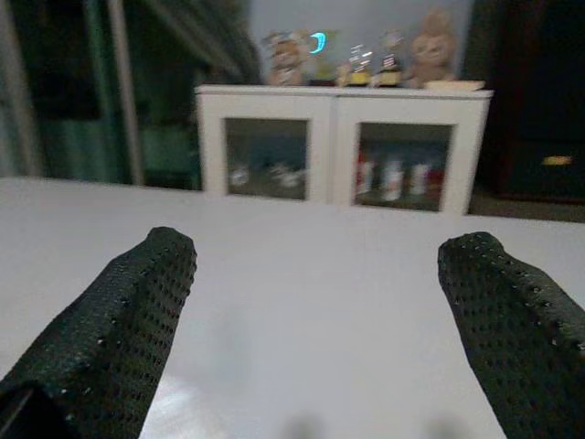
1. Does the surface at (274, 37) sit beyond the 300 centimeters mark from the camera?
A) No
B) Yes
A
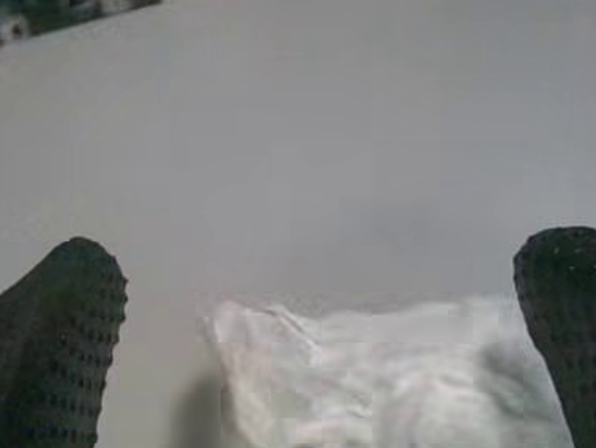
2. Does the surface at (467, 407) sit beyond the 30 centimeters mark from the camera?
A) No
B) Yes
A
